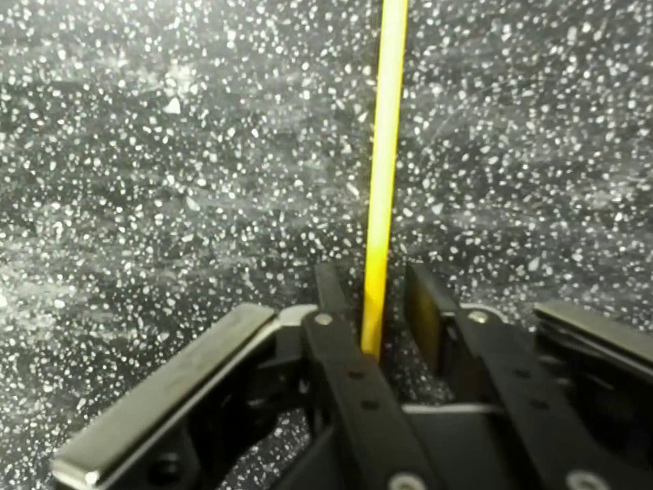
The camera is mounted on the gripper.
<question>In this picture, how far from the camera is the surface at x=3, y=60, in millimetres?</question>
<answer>Approximately 155 millimetres</answer>
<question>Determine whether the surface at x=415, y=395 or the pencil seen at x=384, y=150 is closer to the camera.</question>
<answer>The surface at x=415, y=395</answer>
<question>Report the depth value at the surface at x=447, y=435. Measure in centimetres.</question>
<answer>Approximately 9 centimetres</answer>
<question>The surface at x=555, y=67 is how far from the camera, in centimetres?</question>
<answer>Approximately 17 centimetres</answer>
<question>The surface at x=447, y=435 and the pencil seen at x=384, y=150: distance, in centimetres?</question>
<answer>Approximately 10 centimetres</answer>
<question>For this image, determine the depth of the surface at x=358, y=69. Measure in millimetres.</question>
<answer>Approximately 163 millimetres</answer>
